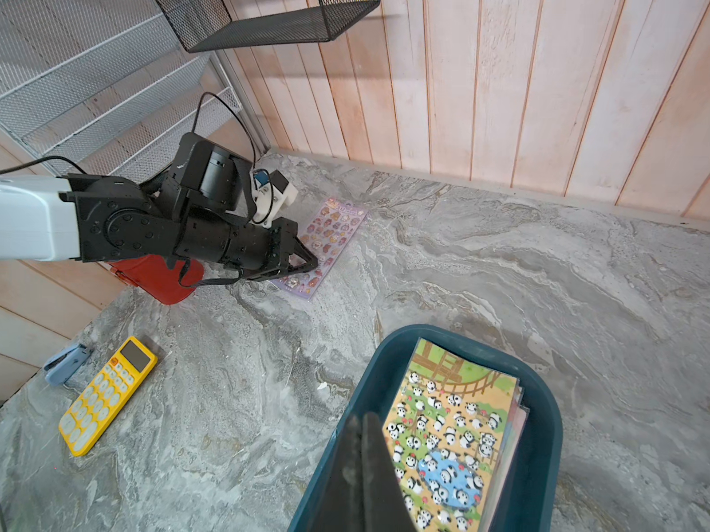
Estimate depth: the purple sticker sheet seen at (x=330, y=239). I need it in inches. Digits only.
21.0
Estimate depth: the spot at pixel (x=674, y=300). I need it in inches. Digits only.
12.5
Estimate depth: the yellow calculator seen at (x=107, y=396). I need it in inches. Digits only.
17.8
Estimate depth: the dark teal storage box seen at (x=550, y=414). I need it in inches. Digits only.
9.6
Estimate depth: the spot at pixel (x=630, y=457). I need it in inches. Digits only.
10.1
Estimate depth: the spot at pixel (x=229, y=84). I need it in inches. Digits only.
26.1
